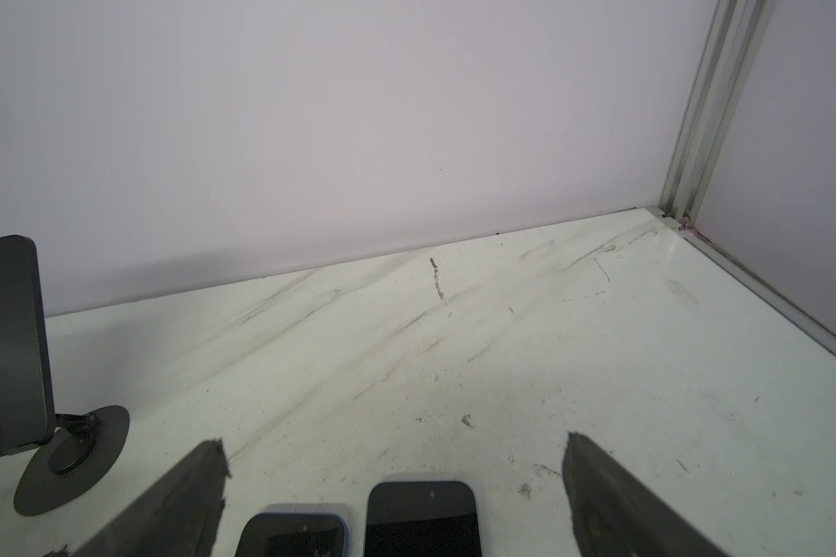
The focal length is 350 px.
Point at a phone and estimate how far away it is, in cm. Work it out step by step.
Location: (420, 515)
Endpoints: (366, 529), (478, 529)
Size in the image = 478 - 366 = 112 px
Real size ~ 6.9 cm
Distance from the camera = focal length * real size / size in the image = 350 * 6.9 / 112 = 21.6 cm
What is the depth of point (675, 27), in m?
0.368
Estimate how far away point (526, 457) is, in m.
0.247
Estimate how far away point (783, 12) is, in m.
0.327
